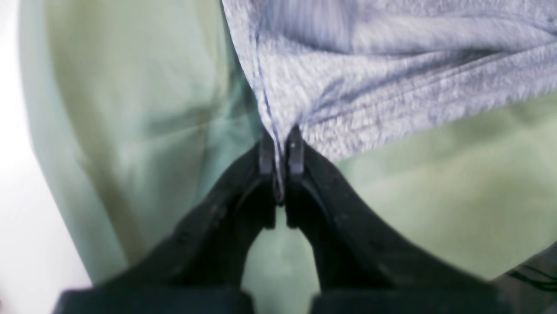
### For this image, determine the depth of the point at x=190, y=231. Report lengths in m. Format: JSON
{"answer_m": 0.064}

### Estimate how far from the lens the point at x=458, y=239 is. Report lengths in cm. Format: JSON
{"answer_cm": 20.3}

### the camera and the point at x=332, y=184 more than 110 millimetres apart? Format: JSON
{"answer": false}

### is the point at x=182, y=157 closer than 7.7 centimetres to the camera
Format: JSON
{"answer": false}

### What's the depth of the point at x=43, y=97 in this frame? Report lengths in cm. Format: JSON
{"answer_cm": 17.8}

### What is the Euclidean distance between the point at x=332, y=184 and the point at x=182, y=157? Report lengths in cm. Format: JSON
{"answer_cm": 14.3}

